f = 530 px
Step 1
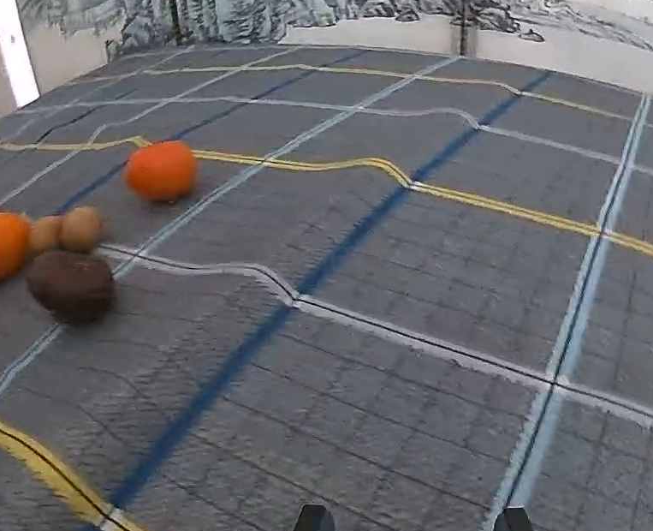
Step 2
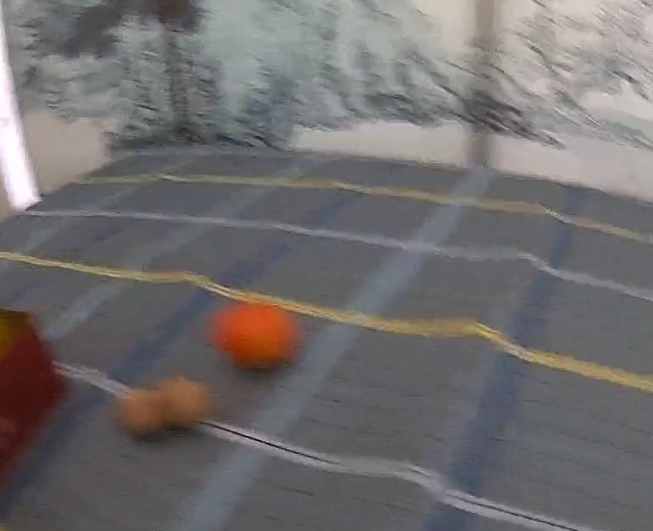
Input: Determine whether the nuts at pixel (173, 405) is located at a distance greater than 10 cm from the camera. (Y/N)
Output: Y
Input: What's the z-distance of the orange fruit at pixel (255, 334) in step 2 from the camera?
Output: 26.9 cm
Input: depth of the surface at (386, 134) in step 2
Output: 74.5 cm
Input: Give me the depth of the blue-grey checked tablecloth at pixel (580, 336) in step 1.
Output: 17.8 cm
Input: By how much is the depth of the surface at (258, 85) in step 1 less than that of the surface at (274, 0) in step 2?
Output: 21.7 cm
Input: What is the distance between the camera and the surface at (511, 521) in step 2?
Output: 17.9 cm
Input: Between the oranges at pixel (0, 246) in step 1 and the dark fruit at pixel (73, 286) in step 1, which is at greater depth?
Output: the oranges
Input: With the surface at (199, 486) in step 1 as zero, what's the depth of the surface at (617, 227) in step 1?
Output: 9.6 cm
